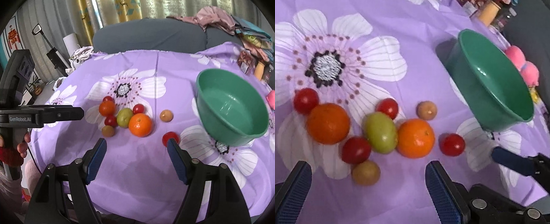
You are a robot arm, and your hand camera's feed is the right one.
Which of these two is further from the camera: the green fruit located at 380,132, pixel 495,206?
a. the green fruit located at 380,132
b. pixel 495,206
a
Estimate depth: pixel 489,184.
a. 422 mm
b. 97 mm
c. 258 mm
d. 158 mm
c
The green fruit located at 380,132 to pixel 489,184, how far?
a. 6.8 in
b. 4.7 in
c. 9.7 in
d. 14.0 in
a
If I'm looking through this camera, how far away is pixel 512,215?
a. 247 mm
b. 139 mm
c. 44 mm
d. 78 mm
d
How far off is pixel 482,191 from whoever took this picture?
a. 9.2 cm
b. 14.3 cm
b
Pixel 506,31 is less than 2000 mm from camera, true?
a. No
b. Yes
b
